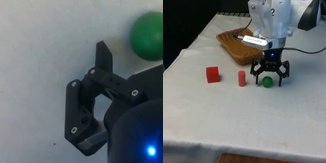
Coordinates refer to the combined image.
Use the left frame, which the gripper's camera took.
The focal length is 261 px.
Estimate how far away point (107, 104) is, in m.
0.306
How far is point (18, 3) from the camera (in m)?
0.239
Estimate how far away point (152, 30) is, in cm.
21.4
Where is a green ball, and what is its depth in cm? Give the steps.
Location: (154, 35)
Edge pixels: (153, 11), (153, 60)
Apparent size = 60 - 11 = 49 px
Actual size ~ 4.2 cm
Depth = focal length * actual size / apparent size = 261 * 4.2 / 49 = 22.4 cm
